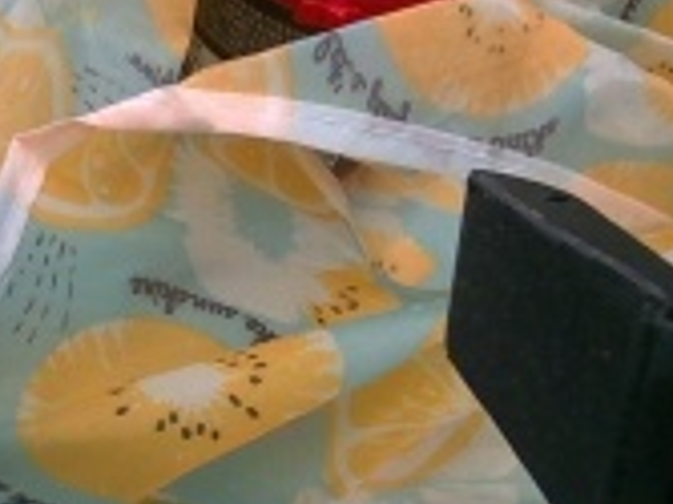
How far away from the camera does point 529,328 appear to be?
0.10 meters

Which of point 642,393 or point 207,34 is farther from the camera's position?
point 207,34

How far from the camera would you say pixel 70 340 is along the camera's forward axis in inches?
5.24

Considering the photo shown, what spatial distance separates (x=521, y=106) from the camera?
16.6 centimetres

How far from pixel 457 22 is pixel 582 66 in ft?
0.09

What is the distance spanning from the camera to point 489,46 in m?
0.16

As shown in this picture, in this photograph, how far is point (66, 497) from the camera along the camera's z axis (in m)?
0.13

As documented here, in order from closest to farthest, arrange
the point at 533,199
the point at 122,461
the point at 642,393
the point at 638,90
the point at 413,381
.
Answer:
the point at 642,393
the point at 533,199
the point at 122,461
the point at 413,381
the point at 638,90

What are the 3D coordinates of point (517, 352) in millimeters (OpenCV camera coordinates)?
(19, 11, 101)

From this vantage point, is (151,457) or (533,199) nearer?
(533,199)

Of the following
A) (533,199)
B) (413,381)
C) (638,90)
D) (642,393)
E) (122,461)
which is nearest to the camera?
(642,393)

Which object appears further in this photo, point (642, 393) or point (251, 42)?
point (251, 42)

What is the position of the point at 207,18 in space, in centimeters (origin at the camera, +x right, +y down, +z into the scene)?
(-2.8, -5.1, 18.8)

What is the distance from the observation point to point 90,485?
12.8cm

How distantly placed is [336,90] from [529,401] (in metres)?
0.07

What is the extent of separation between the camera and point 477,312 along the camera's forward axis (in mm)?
109

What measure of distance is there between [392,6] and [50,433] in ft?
0.34

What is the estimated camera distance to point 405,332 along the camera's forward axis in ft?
0.47

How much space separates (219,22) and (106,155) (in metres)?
0.06

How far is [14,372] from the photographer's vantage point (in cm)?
12.7

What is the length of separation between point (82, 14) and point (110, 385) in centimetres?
7.2

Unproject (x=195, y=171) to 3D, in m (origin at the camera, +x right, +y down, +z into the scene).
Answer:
(-0.024, -0.014, 0.146)

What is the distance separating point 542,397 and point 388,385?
56mm
